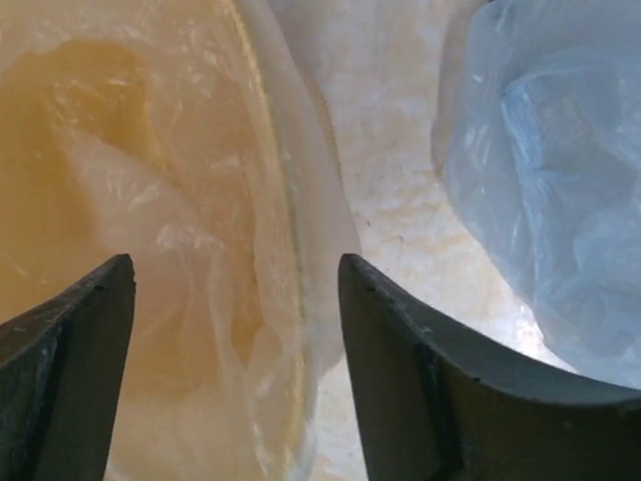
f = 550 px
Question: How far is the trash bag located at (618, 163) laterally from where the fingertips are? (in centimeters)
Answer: 20.9cm right, roughly.

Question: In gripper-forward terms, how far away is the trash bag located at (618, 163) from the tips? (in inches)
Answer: Approximately 4.8in.

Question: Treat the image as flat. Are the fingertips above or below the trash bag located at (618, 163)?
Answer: In the image, the fingertips are below the trash bag located at (618, 163).

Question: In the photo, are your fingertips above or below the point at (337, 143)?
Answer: In the photo, the fingertips are below the point at (337, 143).

